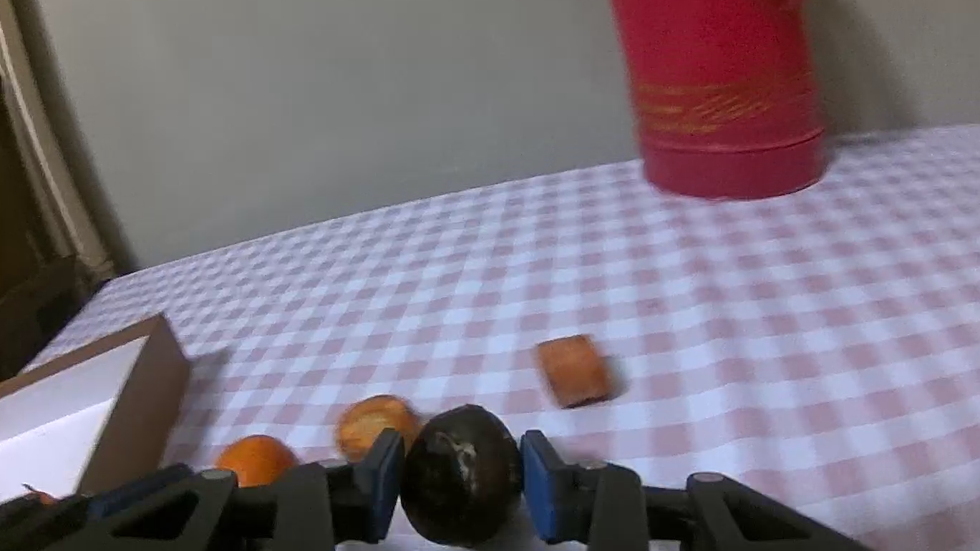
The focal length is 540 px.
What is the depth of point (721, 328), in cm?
21.2
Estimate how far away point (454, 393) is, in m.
0.23
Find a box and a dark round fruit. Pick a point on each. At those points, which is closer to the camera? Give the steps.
Box: pixel (83, 422), depth ≈ 29.7 cm
Dark round fruit: pixel (461, 486), depth ≈ 12.4 cm
Compare the depths: 12.4 < 29.7
Closer to the camera: dark round fruit
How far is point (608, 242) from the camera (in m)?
0.31
